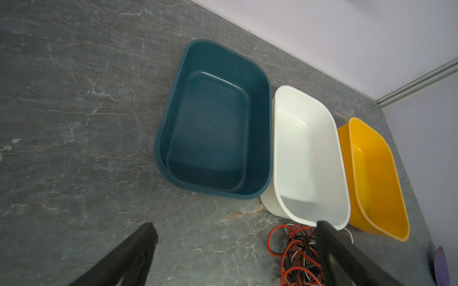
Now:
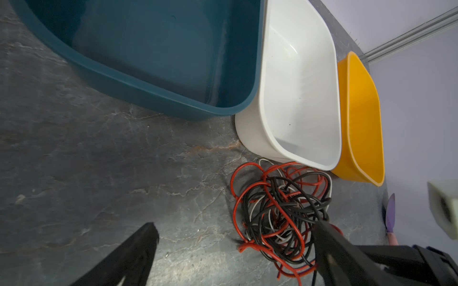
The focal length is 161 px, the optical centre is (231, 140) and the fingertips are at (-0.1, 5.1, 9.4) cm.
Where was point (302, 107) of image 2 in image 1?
[314, 168]
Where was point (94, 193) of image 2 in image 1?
[174, 252]
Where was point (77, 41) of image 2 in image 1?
[167, 158]
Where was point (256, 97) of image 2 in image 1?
[271, 180]
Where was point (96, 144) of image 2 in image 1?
[174, 218]
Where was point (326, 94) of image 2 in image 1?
[332, 159]
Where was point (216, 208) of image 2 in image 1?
[249, 263]
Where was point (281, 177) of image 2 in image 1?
[305, 235]
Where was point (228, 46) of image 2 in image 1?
[250, 137]
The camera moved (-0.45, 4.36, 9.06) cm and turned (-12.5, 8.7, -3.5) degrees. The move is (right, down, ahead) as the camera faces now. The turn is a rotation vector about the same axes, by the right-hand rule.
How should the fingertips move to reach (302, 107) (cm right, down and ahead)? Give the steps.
Match in image 1: (314, 168)
Lens distortion: small, but non-square pixels can throw off triangulation
Depth: about 29.8 cm
Right of the camera: about 13.1 cm
Down from the camera: about -5.7 cm
From the fingertips = (right, down, depth) - fingertips = (13.1, -5.7, 29.8) - (-0.1, 5.1, 9.4) = (13.2, -10.8, 20.4) cm
If I closed now, would that point be between the fingertips? no
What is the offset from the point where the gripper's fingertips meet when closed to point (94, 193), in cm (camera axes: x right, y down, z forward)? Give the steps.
Match in image 1: (174, 252)
Lens distortion: small
Corrected for the turn = (174, 252) rotated by (12.5, -8.7, 3.5) degrees = (148, 207)
Parallax in x = 148 - 94 = 54 px
Pixels from centre = 148 - 231 = -83 px
Depth = (focal length * move right - pixels from centre * move ahead) / parallax = (161 * (-0.45) - (-83) * 9.06) / 54 = (-72.45 - (-751.98)) / 54 = 679.53 / 54 = 12.6 cm
Right of the camera: about -10.8 cm
Down from the camera: about 3.9 cm
From the fingertips = (right, down, depth) - fingertips = (-10.8, 3.9, 12.6) - (-0.1, 5.1, 9.4) = (-10.7, -1.2, 3.2) cm
If I closed now, would that point be between the fingertips? no
